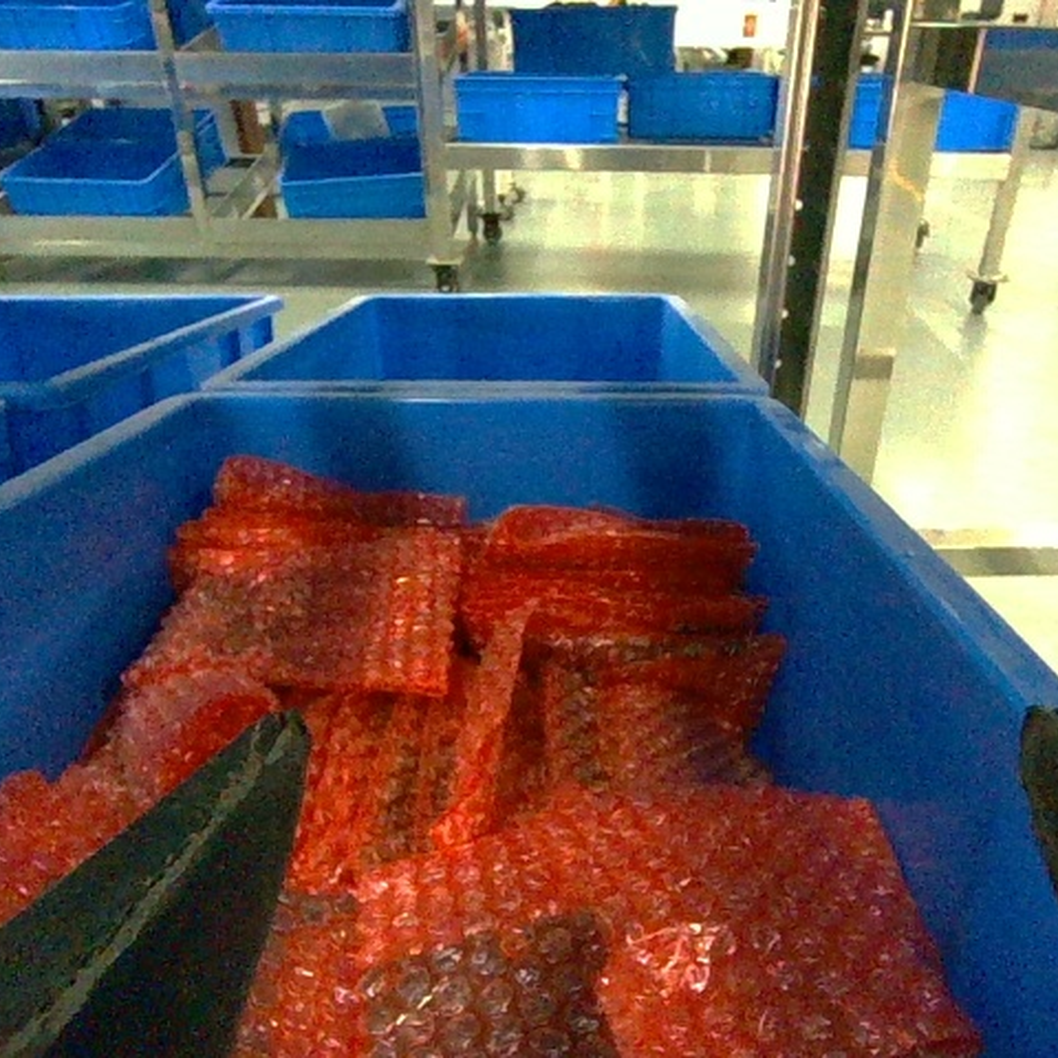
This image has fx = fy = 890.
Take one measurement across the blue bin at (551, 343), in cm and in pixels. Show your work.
True span: about 34.0 cm
Edge pixels: (281, 342), (728, 345)
Apparent span = sqrt((728 - 281)^2 + (345 - 342)^2) = 447 px
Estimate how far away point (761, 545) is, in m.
0.448
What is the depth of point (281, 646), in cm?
37.8
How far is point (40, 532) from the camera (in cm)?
34.6
